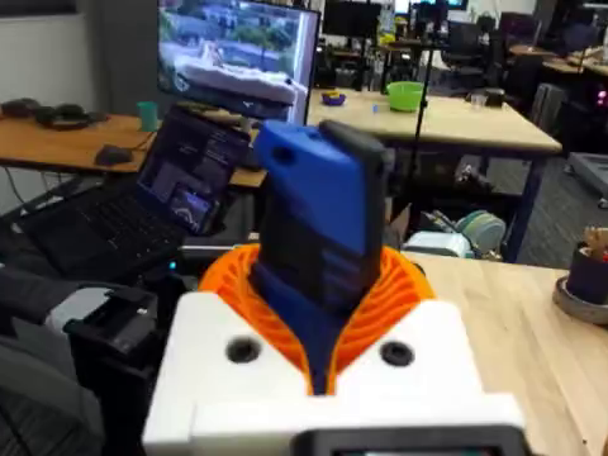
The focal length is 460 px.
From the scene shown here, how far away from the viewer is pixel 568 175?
4061mm

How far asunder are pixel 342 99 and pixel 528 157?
97.8cm

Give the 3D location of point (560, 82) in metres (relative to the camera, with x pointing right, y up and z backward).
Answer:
(2.866, 1.624, -5.149)

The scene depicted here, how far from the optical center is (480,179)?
2.540m

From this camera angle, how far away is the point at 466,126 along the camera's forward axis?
2.299m

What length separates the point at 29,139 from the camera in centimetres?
166.3

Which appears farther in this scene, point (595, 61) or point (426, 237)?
point (595, 61)

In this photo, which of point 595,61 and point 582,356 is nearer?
point 582,356

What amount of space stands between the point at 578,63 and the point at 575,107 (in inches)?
27.80

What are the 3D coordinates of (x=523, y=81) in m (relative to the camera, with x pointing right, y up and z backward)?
(2.546, 1.699, -5.341)

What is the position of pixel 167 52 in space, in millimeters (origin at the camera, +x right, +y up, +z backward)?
(-477, 616, -1616)

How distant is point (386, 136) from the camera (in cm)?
211.6

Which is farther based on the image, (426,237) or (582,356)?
(426,237)

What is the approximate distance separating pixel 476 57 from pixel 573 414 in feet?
22.045

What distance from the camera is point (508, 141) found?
2.091 metres

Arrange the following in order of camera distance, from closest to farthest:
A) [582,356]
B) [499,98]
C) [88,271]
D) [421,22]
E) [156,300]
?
[156,300] < [582,356] < [88,271] < [499,98] < [421,22]

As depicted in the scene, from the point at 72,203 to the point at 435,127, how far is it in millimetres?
1721

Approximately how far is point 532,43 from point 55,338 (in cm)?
698.7

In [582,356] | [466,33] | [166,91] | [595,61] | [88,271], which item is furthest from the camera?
[466,33]

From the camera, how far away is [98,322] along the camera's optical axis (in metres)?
0.395

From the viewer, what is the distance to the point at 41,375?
422 millimetres

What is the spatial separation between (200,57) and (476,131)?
134.9 cm

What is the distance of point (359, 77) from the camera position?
466.7cm
